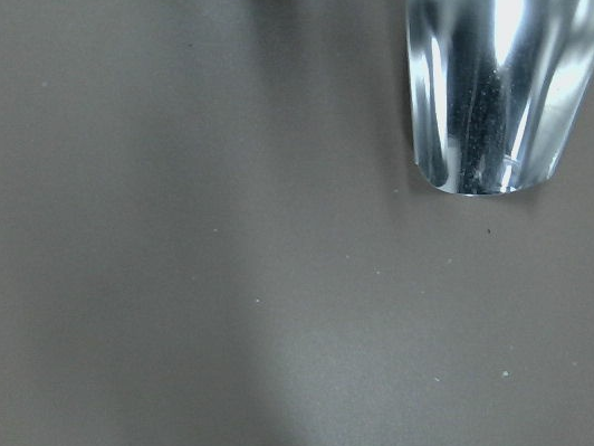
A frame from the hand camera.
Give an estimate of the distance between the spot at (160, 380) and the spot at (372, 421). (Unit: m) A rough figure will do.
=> 0.12
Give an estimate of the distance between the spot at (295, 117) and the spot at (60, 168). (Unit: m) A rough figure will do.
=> 0.13
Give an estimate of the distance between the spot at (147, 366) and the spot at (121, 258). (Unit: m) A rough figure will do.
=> 0.06
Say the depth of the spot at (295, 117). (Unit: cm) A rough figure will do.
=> 28
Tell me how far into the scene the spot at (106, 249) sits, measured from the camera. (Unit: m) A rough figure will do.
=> 0.28
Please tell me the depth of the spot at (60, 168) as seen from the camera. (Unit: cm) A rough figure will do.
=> 28
